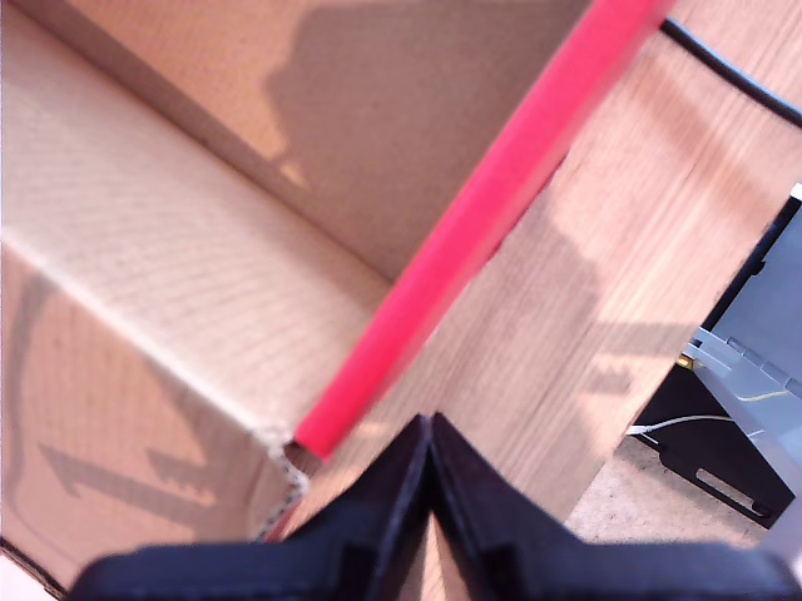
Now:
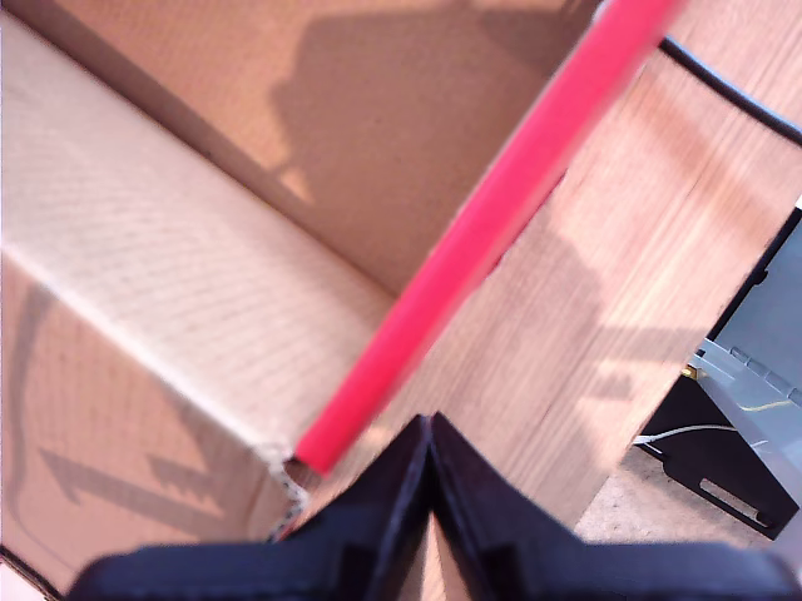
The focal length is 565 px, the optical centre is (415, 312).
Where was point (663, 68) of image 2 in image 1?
[661, 50]
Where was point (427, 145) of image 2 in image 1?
[422, 130]
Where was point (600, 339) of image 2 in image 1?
[596, 327]
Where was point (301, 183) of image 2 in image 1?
[297, 169]
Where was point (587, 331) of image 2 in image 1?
[582, 318]
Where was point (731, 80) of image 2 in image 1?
[731, 62]
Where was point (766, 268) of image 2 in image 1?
[763, 259]
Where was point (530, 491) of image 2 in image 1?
[526, 478]
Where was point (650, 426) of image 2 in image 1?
[646, 414]
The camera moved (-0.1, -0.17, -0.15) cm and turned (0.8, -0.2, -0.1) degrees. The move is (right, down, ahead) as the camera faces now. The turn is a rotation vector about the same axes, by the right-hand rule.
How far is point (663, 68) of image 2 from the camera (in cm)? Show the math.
Match in image 1: (661, 50)
Lens distortion: small
Corrected for the turn = (661, 50) rotated by (-0.8, 0.2, 0.1) degrees = (662, 60)
Disparity in y = 60 − 68 = -8 px, too small to triangulate
Depth ≈ 16.5 cm
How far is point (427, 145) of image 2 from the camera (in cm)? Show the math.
Match in image 1: (422, 130)
Lens distortion: small
Corrected for the turn = (422, 130) rotated by (-0.8, 0.2, 0.1) degrees = (424, 139)
Disparity in y = 139 − 145 = -6 px, too small to triangulate
Depth ≈ 18.5 cm
